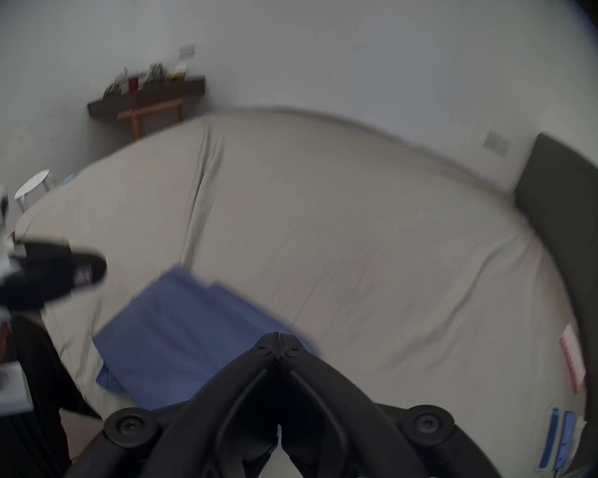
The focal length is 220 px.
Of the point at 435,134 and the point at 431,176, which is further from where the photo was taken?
the point at 435,134

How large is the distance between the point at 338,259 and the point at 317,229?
0.08m

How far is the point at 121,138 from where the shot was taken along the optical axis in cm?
149.7

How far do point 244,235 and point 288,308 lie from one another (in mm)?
159

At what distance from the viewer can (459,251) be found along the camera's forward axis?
42.5cm

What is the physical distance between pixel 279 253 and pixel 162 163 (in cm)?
53.6

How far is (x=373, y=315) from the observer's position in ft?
0.94

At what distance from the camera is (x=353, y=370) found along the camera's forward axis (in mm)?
227

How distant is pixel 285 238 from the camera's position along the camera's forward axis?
38.2 centimetres

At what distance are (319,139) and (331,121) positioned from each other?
44.3cm

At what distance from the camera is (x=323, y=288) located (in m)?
0.31

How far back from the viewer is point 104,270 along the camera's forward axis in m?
0.14

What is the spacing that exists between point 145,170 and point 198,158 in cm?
17.8

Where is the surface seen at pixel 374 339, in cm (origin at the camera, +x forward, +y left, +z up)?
(26.1, -10.4, -13.3)

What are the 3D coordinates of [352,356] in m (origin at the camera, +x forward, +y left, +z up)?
(0.241, -0.070, -0.146)

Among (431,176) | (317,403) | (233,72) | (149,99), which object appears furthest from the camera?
(233,72)

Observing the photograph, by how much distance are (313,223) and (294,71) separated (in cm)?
119.6

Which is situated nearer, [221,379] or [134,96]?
[221,379]

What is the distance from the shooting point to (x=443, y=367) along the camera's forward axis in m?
0.23

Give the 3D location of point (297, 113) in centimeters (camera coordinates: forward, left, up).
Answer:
(123.2, -0.4, 79.8)

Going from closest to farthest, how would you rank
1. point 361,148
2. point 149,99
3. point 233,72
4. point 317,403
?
point 317,403, point 361,148, point 149,99, point 233,72

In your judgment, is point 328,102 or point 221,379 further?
point 328,102

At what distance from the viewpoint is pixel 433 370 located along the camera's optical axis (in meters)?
0.23
